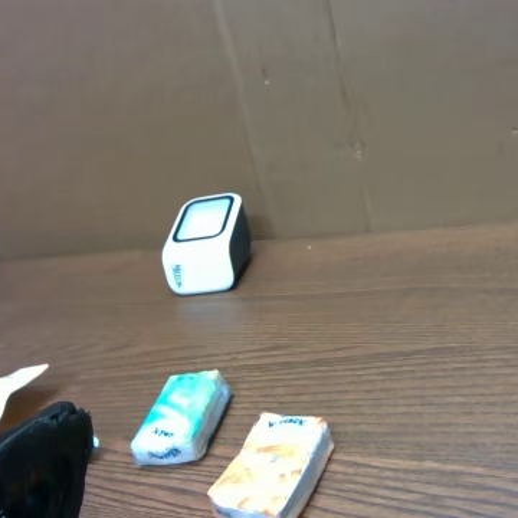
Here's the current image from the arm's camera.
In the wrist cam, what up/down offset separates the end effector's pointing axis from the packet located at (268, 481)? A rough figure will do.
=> Down 17 centimeters.
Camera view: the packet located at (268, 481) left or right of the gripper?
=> Left.
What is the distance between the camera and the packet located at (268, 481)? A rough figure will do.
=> 28 centimeters.
